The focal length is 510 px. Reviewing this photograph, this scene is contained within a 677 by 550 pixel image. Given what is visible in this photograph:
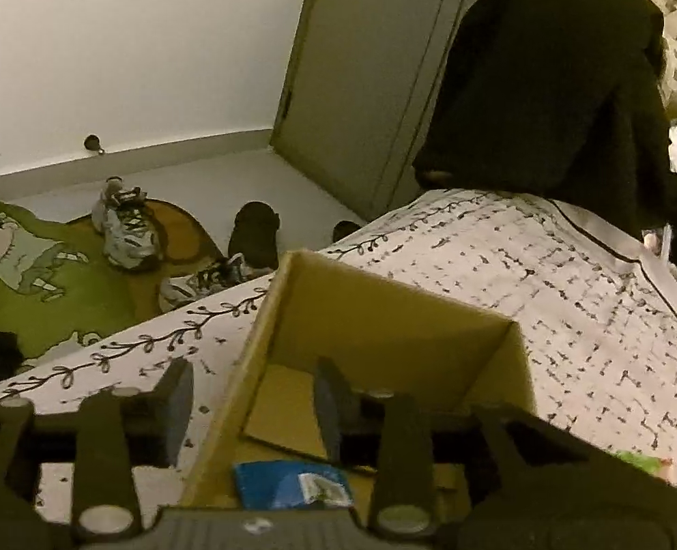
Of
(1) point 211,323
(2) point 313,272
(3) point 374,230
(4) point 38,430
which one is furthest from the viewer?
(3) point 374,230

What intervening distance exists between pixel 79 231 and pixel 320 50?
0.879 metres

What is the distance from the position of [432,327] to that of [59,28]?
1.073 m

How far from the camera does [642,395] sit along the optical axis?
1.405ft

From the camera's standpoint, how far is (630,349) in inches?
18.63

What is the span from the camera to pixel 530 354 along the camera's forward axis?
1.418 ft

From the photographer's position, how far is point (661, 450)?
379 millimetres

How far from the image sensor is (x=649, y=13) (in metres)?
0.473

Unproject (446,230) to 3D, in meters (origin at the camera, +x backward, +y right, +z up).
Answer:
(-0.536, 0.117, 0.047)

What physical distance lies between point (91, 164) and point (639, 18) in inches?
48.43

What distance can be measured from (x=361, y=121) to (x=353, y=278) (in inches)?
46.47

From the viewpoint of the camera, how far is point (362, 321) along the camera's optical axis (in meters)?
0.321

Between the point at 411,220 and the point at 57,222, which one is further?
the point at 57,222

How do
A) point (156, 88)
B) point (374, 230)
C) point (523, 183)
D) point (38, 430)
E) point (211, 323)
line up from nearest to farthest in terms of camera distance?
point (38, 430) → point (211, 323) → point (374, 230) → point (523, 183) → point (156, 88)

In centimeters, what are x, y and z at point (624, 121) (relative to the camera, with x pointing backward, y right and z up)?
(-54.1, 36.4, 18.1)

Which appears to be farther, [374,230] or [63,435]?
[374,230]

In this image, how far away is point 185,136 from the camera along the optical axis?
1.382m

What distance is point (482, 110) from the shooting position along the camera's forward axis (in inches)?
25.33

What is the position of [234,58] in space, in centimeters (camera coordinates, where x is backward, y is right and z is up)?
(-133.6, -28.4, 62.0)

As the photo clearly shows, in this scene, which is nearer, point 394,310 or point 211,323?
point 394,310

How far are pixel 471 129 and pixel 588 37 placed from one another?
21.1 cm

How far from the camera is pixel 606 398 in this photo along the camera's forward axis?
41.5 centimetres

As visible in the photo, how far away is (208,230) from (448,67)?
0.718m
